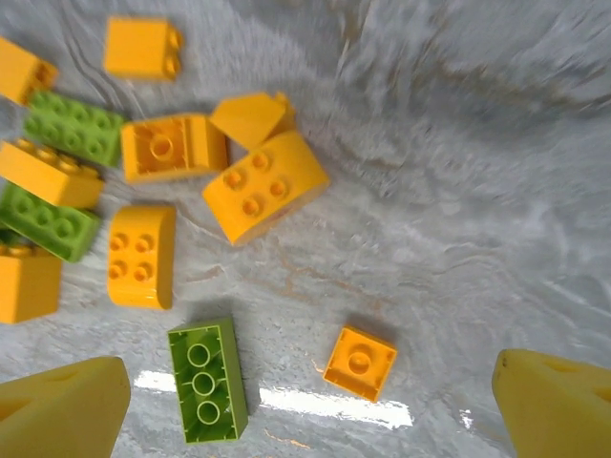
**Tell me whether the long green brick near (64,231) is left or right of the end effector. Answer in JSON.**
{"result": "left"}

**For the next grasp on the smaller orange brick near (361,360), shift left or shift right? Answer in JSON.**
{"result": "right"}

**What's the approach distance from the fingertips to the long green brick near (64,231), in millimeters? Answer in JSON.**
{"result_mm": 139}

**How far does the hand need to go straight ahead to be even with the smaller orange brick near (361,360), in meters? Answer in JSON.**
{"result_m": 0.085}

